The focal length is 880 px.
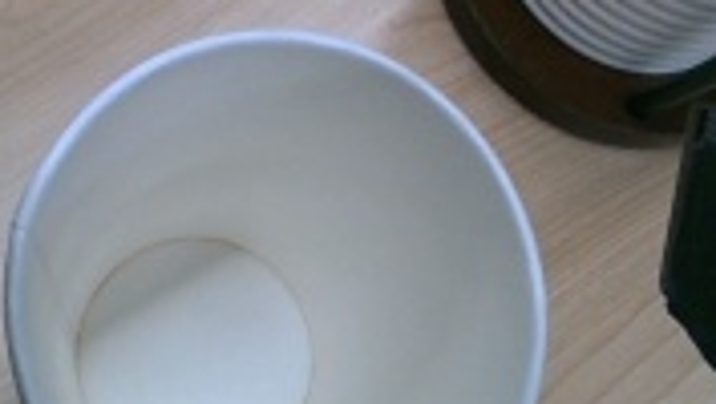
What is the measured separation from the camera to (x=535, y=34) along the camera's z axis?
9.38 inches

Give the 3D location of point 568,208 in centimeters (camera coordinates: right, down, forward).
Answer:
(5.4, 0.1, 24.2)

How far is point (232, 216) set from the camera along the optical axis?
192 millimetres

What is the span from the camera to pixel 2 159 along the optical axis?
0.198 meters

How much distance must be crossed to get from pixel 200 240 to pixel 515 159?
89mm

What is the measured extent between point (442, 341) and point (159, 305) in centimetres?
7.8

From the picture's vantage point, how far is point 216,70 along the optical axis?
13.0 centimetres

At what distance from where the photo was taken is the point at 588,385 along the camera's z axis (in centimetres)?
22.9

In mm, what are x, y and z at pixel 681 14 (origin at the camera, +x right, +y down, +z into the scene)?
(75, -45, 215)

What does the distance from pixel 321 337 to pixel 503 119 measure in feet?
0.276

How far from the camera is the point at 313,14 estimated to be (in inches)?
9.23

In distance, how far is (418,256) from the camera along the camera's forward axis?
154 millimetres

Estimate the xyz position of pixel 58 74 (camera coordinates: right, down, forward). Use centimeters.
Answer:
(-7.4, -3.2, 20.8)

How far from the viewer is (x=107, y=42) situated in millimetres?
214

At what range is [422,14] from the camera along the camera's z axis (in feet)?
0.805
